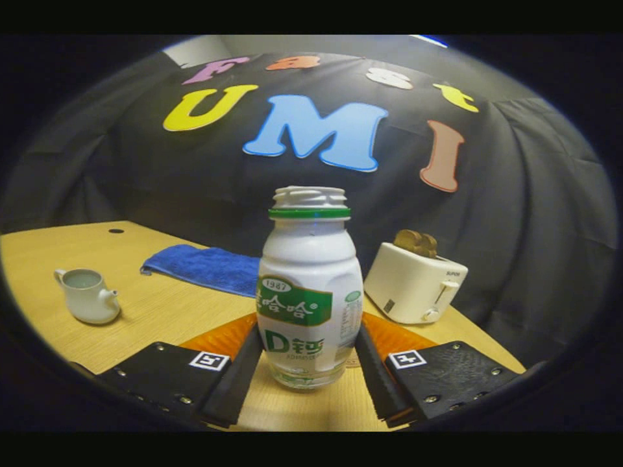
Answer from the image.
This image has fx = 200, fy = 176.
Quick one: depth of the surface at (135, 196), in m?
0.467
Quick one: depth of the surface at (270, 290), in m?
0.089
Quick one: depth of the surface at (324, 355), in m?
0.094
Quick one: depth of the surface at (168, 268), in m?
0.276
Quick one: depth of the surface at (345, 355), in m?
0.105
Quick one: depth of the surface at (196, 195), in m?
0.467
